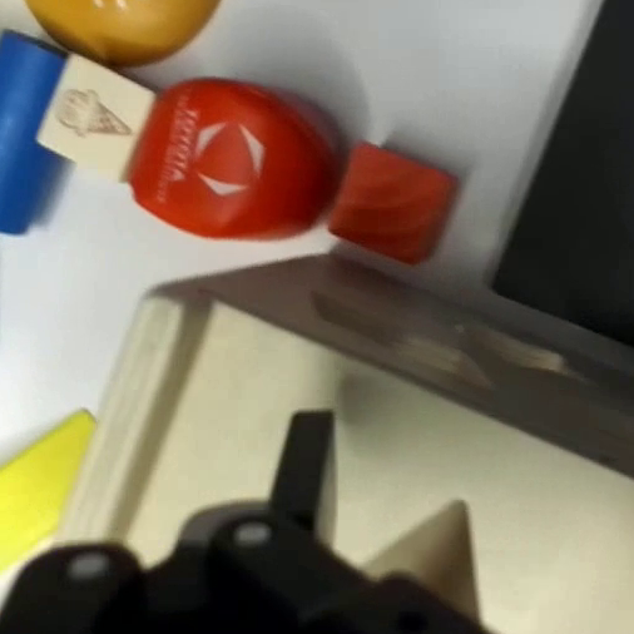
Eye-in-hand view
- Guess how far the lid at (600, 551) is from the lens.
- I'd say 16.4 cm.
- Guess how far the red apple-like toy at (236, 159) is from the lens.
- I'd say 25.6 cm.
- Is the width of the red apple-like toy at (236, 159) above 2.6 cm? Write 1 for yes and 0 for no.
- 1
